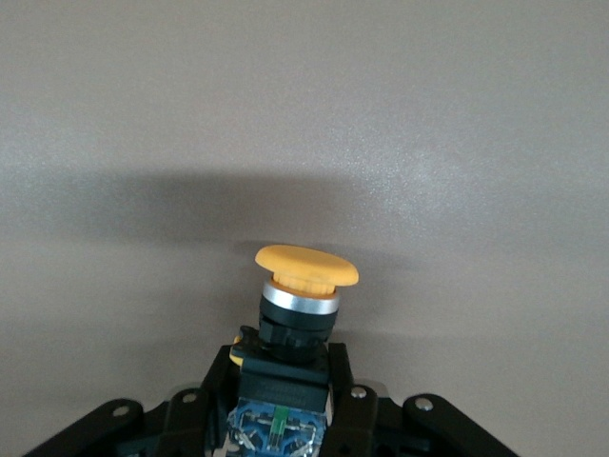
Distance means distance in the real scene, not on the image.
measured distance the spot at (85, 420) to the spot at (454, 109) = 175 mm
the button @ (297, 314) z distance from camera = 133 mm
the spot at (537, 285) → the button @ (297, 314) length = 114 mm
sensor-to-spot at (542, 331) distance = 169 mm
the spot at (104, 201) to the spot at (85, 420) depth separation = 58 mm
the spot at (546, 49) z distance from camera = 156 mm
